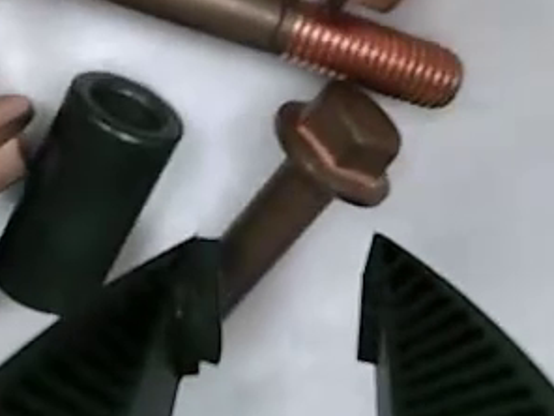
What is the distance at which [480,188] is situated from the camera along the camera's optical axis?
6.01 inches

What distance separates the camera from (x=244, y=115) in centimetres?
14.5

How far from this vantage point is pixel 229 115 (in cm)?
14.4

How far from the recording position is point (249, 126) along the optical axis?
14.6cm

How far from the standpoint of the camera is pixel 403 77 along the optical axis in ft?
0.436

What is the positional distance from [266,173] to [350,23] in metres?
0.034

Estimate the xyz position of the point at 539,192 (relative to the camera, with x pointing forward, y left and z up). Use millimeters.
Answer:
(153, -47, 3)

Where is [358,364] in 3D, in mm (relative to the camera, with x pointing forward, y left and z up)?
(175, -16, -32)

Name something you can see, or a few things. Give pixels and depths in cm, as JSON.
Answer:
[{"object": "bolt", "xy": [307, 188], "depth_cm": 13.6}]

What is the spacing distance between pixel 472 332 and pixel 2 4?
3.45 inches

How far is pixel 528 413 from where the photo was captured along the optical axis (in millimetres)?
95

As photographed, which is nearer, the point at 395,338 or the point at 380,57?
the point at 395,338

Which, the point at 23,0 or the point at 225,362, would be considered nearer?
the point at 23,0

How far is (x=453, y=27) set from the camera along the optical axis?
0.138 metres

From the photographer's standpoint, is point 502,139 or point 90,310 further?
point 502,139

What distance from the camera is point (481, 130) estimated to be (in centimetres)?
14.7

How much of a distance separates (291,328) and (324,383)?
0.016 m
